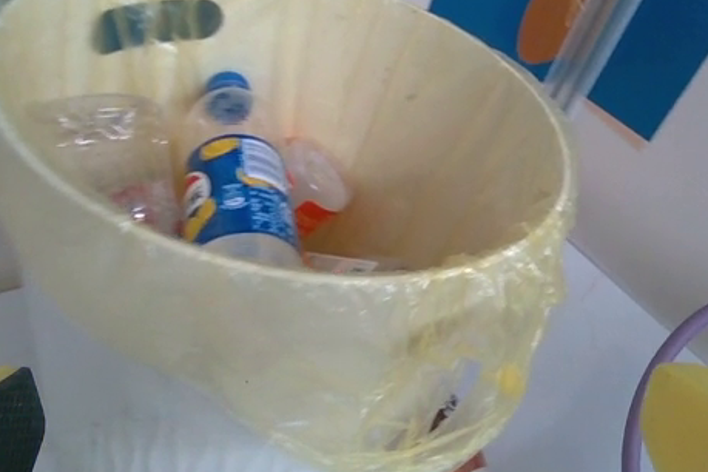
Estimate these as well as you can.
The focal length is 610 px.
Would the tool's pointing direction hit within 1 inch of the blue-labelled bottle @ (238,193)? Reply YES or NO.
NO.
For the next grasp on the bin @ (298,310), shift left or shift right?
Left.
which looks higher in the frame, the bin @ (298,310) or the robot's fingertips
The bin @ (298,310).
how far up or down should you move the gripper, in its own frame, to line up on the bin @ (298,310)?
Down: 1.9 inches.
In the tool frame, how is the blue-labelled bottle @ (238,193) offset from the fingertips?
Left: 1.8 inches, down: 2.6 inches, forward: 7.5 inches.
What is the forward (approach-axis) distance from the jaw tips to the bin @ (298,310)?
3.2 inches.
